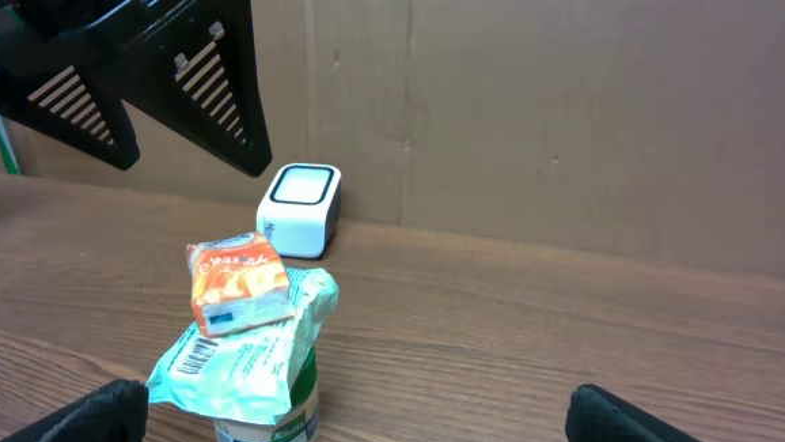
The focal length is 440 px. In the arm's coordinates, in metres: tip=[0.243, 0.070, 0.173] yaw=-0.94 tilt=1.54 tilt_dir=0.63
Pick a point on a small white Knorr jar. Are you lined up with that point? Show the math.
Small white Knorr jar: at (266, 438)
Spot straight below the gripper: below the image
Gap right in the image ≈ -0.052 m
Gap up in the image ≈ 0.106 m
Image right, in the arm's axes = (cos(yaw), sin(yaw)) = (cos(-0.94), sin(-0.94)) = (0.590, -0.808)
Image up, in the arm's axes = (-sin(yaw), cos(yaw)) = (0.808, 0.590)
Move = gap right × image right + gap up × image up = -0.052 × (0.590, -0.808) + 0.106 × (0.808, 0.590) = (0.055, 0.105) m
Goal = tip + move = (0.243, 0.070) + (0.055, 0.105) = (0.298, 0.175) m
Distance to move = √(0.055² + 0.105²) = 0.119 m
Lined up (within 0.02 m)? 0.119 ≥ 0.02, so no
